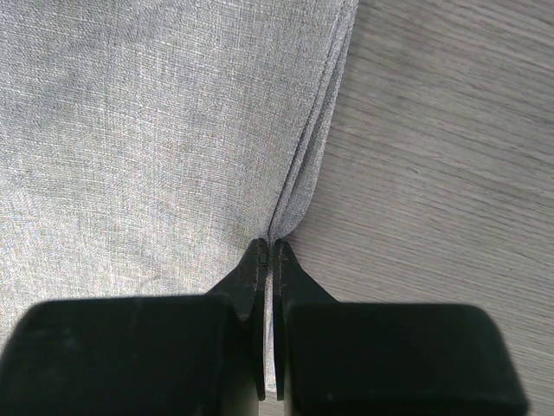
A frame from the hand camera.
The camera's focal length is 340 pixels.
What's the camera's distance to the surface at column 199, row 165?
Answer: I'd say 154 mm.
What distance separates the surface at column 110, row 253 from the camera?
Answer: It's 174 mm away.
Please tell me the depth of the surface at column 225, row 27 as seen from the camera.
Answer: Around 128 mm.
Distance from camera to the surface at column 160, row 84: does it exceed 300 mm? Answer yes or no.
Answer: no
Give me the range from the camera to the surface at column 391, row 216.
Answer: It's about 160 mm away.
